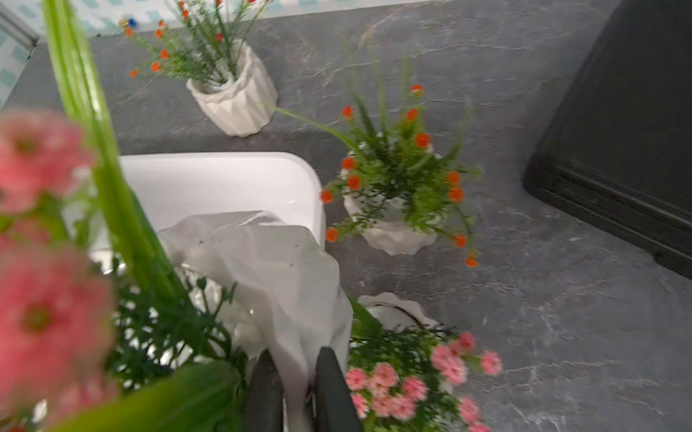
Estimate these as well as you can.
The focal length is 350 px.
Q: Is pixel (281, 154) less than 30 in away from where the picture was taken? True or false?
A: true
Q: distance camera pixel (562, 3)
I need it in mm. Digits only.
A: 401
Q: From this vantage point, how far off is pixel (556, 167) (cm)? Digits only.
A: 29.0
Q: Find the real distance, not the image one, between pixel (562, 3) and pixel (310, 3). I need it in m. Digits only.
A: 0.325
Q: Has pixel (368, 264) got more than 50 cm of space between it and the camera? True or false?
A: false
